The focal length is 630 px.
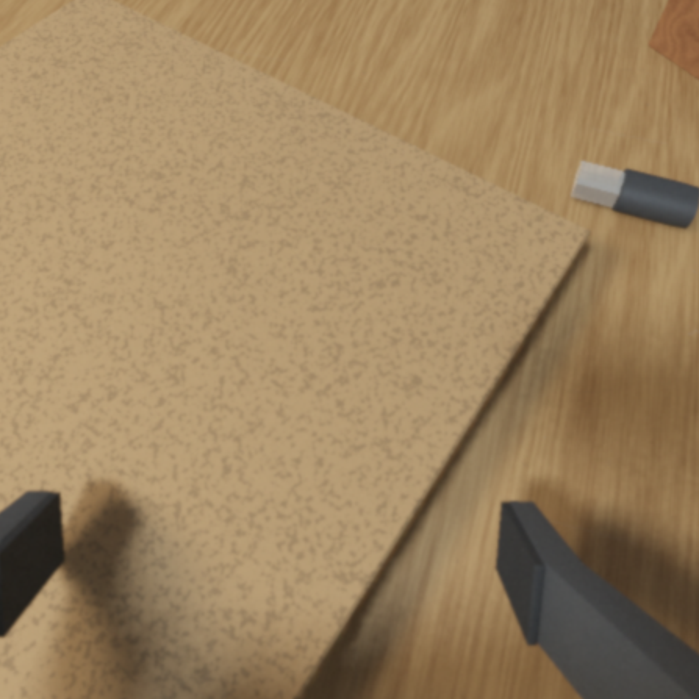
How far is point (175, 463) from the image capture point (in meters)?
0.155

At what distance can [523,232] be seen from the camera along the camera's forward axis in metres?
0.190

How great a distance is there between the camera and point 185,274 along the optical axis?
182mm

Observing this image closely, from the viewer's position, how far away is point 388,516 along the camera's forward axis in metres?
0.149

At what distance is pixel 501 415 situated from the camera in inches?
7.24

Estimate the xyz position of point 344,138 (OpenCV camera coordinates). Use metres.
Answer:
(-0.002, -0.071, 0.209)

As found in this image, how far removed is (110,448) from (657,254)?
0.183 meters

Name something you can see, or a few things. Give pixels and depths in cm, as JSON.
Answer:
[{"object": "box", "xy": [191, 377], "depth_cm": 16.7}, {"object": "plug", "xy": [638, 194], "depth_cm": 21.0}]

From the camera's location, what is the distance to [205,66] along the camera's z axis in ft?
0.743

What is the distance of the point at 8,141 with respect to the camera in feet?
0.682

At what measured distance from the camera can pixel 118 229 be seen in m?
0.190

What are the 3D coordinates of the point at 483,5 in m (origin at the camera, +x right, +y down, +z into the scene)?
(0.061, -0.157, 0.279)

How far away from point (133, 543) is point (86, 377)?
0.046 m

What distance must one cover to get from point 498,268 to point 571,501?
0.225 ft
